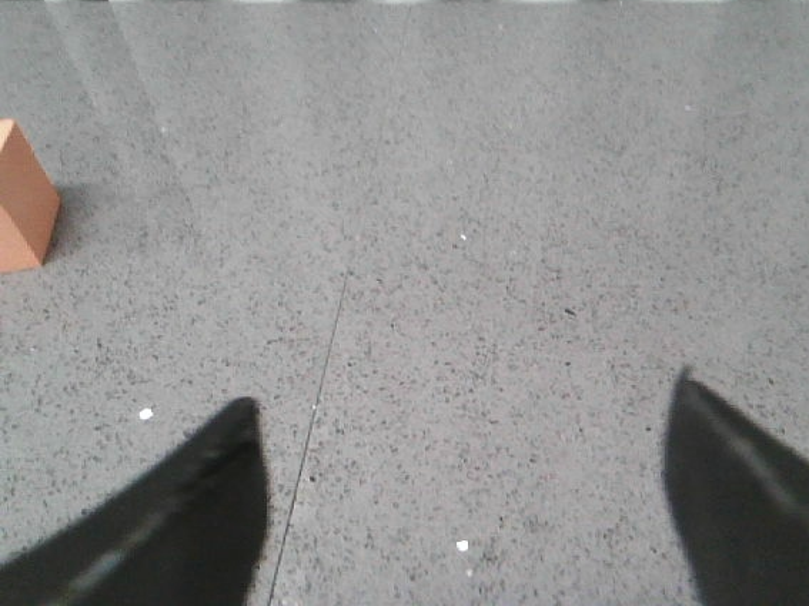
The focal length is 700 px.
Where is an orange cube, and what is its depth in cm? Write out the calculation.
Position in the image: (30, 200)
Opposite edges: (29, 147), (29, 267)
Apparent span = 267 - 147 = 120 px
Physical span ≈ 7.2 cm
Depth = focal length · physical span / apparent span = 700 · 7.2 / 120 = 42.0 cm
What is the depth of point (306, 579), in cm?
27.6
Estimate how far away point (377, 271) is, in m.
0.393
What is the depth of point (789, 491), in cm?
7.9
